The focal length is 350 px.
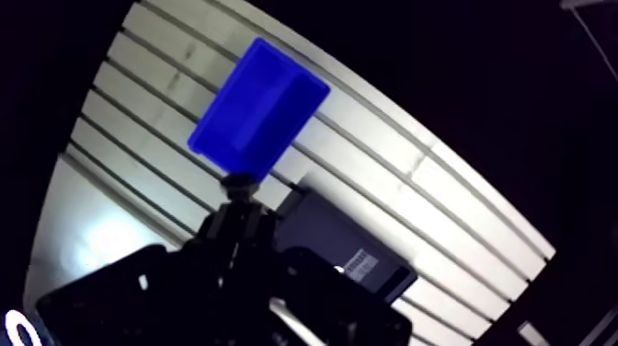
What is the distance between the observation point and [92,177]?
49.1 centimetres

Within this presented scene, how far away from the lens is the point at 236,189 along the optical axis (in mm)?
164

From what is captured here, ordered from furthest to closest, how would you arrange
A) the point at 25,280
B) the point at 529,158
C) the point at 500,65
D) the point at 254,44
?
the point at 529,158 → the point at 500,65 → the point at 25,280 → the point at 254,44

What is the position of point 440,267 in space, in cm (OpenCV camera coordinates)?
(21.3, 13.4, 51.9)

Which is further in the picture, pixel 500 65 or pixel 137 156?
pixel 500 65

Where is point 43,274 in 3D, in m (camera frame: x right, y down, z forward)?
(-0.519, 0.183, 0.540)

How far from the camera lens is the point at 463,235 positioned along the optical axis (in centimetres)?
50.3

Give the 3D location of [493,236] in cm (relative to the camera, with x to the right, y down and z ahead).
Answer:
(30.1, 8.5, 50.2)

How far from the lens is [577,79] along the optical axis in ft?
4.14

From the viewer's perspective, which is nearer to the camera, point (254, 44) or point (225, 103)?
point (254, 44)

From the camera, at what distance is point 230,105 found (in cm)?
45.3

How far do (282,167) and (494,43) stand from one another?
4.082 ft

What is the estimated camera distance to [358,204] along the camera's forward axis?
1.617 feet

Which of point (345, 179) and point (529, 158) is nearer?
point (345, 179)

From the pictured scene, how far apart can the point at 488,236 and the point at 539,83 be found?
1.20 metres

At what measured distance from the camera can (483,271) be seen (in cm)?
52.1

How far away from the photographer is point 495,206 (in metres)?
0.49

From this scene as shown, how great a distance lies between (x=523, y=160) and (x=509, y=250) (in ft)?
3.58

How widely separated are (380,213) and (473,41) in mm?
1121

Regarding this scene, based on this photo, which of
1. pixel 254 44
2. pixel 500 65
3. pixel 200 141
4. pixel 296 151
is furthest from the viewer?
pixel 500 65

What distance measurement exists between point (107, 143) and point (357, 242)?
1.337 ft

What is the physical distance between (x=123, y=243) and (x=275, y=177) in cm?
27.5

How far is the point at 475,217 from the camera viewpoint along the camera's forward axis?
0.49m
